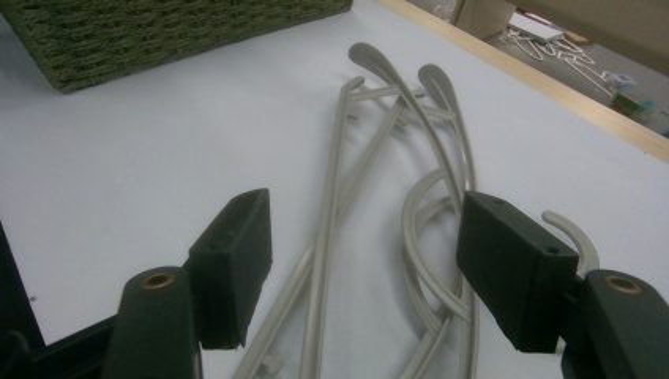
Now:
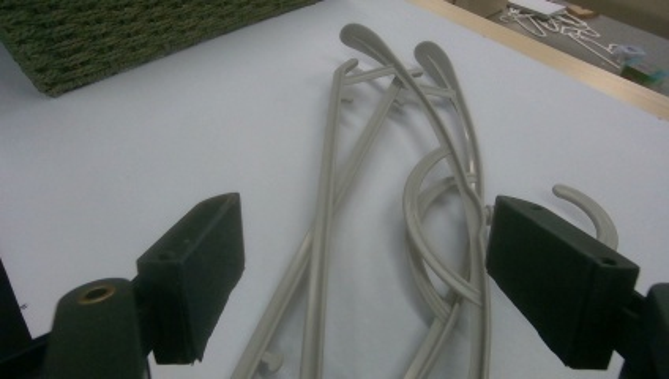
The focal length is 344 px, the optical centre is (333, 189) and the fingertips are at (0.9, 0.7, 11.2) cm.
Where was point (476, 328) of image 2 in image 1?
[464, 343]
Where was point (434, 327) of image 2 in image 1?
[425, 340]
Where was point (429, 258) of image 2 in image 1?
[423, 272]
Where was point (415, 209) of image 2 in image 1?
[413, 225]
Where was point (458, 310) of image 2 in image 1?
[448, 324]
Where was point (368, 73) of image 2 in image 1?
[374, 91]
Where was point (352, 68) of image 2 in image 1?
[359, 86]
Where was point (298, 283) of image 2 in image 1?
[299, 292]
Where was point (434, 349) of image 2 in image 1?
[425, 361]
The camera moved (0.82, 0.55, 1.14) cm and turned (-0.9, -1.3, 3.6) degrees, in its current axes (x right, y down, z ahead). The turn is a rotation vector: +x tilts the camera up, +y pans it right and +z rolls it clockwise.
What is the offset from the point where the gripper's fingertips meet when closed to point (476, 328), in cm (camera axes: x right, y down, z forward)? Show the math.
Same point in image 1: (464, 343)
Lens distortion: small
Without the rotation = (464, 343) rotated by (0.9, 1.3, -3.6) degrees = (481, 329)
Parallax in x = 481 - 476 = 5 px, too small to triangulate
Depth: about 19.3 cm
Right of the camera = (x - centre x) * depth / focal length = (476 - 333) * 19.3 / 344 = 8.0 cm
Down from the camera = (y - centre y) * depth / focal length = (328 - 189) * 19.3 / 344 = 7.8 cm
Offset = (right, down, depth) - fingertips = (8.0, 7.8, 19.3) - (0.9, 0.7, 11.2) = (7.1, 7.1, 8.1) cm
Would the fingertips close on that exact spot? no
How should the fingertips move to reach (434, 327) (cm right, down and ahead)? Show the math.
Same point in image 1: (425, 340)
Lens distortion: small
Without the rotation = (425, 340) rotated by (0.9, 1.3, -3.6) degrees = (442, 328)
Parallax in x = 442 - 434 = 8 px, too small to triangulate
Depth: about 19.1 cm
Right of the camera = (x - centre x) * depth / focal length = (434 - 333) * 19.1 / 344 = 5.6 cm
Down from the camera = (y - centre y) * depth / focal length = (327 - 189) * 19.1 / 344 = 7.7 cm
Offset = (right, down, depth) - fingertips = (5.6, 7.7, 19.1) - (0.9, 0.7, 11.2) = (4.7, 7.0, 7.9) cm
Would the fingertips close on that exact spot? no
